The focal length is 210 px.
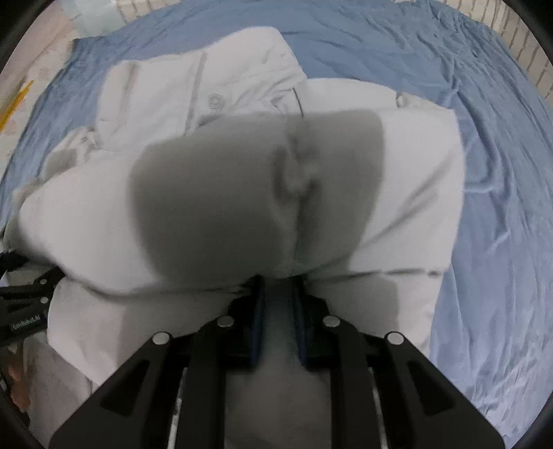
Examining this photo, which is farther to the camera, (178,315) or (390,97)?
(390,97)

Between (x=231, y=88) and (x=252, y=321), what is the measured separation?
0.152 m

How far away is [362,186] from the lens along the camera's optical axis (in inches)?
3.86

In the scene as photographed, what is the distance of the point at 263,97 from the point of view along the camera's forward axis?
0.451 feet

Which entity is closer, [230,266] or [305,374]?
[305,374]

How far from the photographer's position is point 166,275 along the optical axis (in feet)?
0.314

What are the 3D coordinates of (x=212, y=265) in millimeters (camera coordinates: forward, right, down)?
(99, -32, 18)

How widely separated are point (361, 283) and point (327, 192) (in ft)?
0.163

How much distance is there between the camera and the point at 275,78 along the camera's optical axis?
0.453ft

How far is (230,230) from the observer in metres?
0.096

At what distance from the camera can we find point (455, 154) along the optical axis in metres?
0.088

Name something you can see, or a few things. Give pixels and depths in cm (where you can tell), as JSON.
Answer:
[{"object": "light brick wall", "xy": [525, 45]}, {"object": "jacket", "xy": [242, 193], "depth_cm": 9.4}, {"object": "blue sheet", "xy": [501, 207]}]

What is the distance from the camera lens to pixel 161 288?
0.318 feet

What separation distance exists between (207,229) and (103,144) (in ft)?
0.437

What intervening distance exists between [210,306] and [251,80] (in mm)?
156

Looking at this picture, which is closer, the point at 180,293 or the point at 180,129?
the point at 180,293

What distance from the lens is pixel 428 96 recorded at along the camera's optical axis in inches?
7.17

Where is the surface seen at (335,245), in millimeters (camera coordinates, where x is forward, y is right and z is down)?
(100, 27, 9)
